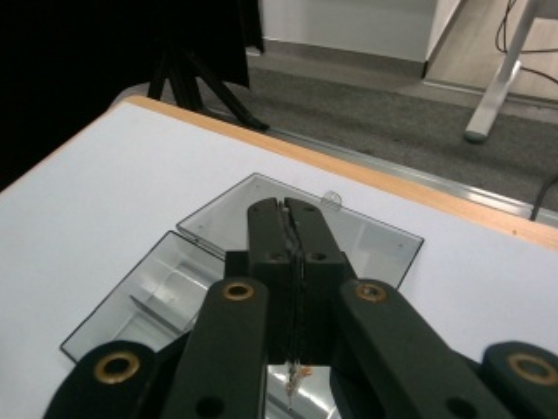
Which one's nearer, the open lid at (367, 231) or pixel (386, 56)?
open lid at (367, 231)

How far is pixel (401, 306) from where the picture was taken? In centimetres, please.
6.9

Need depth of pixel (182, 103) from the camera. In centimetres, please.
155.6

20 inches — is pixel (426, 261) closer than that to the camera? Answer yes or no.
Yes

